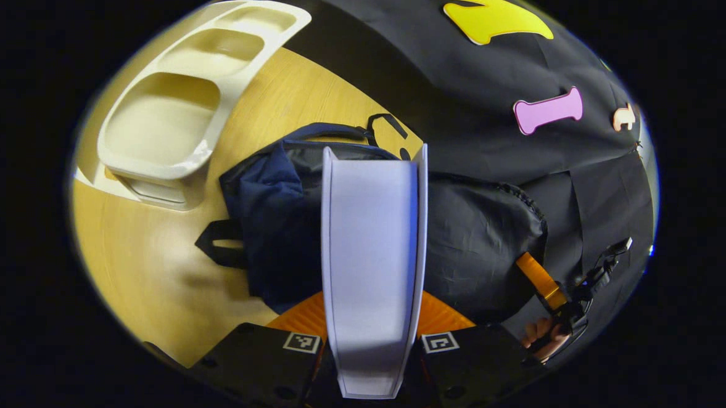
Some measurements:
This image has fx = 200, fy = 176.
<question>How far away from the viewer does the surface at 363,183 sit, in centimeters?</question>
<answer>Around 8.3 cm.</answer>
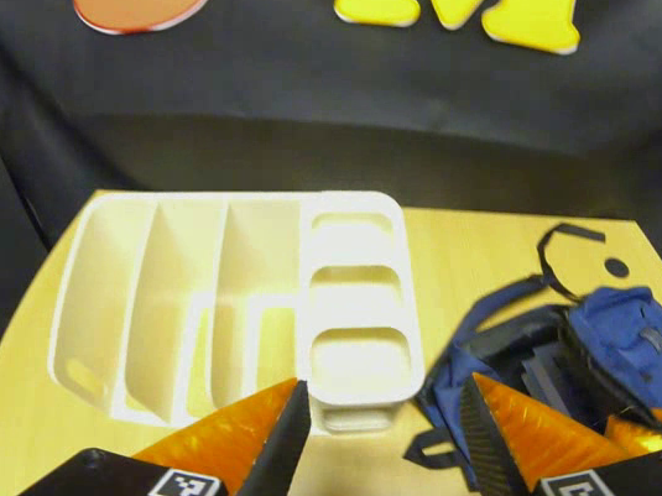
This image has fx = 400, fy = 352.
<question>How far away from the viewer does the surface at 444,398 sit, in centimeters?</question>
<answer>Around 37.3 cm.</answer>
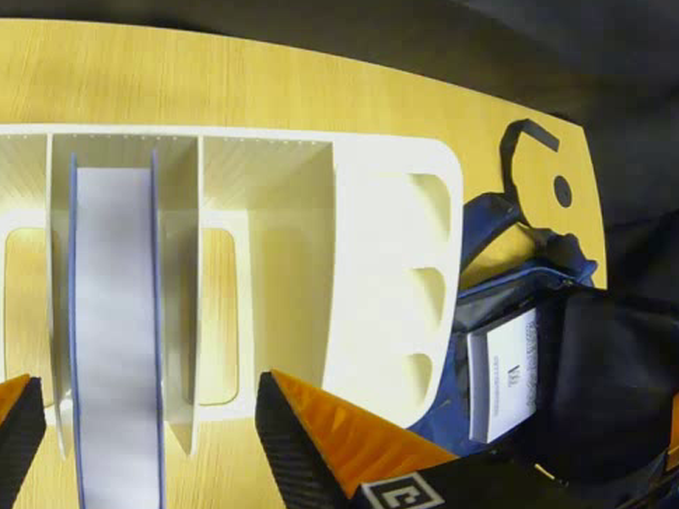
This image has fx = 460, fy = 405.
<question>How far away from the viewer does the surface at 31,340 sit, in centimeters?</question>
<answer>Around 28.3 cm.</answer>
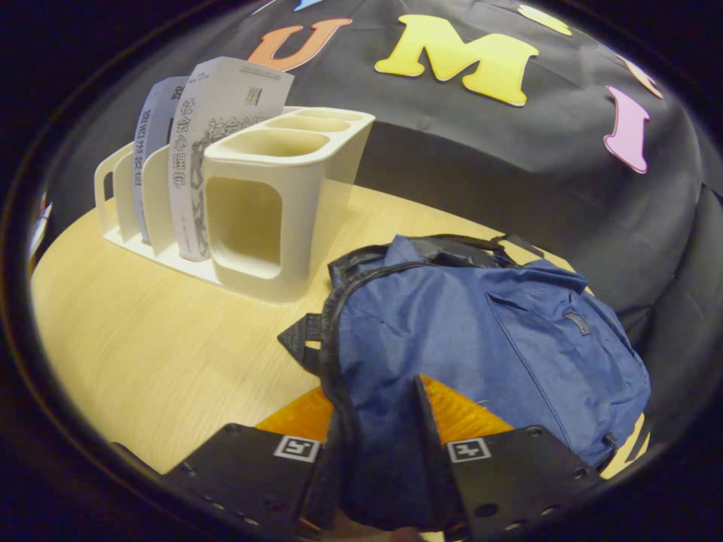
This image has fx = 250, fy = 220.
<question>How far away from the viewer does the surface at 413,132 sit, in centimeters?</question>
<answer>Around 48.6 cm.</answer>
